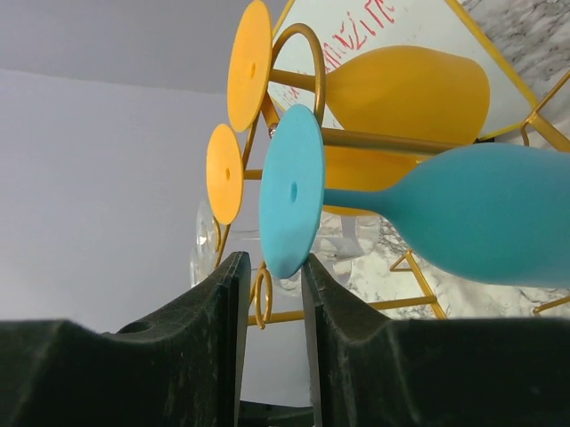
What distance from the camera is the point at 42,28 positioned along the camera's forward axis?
0.631 metres

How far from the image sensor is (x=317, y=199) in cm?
12.4

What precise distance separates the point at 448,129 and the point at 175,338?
23.0 centimetres

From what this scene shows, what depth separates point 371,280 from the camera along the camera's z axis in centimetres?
66.1

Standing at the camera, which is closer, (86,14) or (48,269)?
(86,14)

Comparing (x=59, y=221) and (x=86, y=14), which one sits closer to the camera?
(x=86, y=14)

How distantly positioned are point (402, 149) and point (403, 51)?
0.073 m

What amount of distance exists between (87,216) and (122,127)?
0.218 m

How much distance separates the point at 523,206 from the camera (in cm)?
14.9

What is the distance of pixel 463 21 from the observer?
324mm

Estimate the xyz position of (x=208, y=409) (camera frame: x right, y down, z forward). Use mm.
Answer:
(-19, 46, 82)

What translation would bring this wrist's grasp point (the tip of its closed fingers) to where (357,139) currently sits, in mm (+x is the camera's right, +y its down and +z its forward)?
(46, -64, 53)

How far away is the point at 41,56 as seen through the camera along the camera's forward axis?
71.1cm

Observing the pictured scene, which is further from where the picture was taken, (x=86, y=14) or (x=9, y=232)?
(x=9, y=232)

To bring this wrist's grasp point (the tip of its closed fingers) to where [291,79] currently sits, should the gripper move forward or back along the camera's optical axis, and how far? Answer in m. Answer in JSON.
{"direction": "forward", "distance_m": 0.069}

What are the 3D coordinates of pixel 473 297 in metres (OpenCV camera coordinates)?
(0.243, 0.107, 0.453)

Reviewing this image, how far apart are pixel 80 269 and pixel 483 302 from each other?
2.456 ft

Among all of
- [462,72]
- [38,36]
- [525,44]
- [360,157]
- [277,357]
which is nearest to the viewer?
[462,72]

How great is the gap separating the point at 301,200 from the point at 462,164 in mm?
81

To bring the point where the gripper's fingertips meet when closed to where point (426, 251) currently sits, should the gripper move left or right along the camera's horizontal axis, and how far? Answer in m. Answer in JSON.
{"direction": "right", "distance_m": 0.071}

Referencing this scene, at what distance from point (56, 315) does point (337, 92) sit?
75.4cm

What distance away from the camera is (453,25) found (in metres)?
0.334

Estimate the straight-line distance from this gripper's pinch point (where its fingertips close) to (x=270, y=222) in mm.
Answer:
26

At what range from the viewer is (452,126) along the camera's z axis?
0.771 ft

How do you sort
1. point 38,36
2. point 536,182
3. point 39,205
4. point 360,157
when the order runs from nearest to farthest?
1. point 536,182
2. point 360,157
3. point 38,36
4. point 39,205

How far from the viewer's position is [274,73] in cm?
21.4

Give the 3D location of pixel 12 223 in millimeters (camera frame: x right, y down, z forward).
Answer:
(-561, 16, 702)
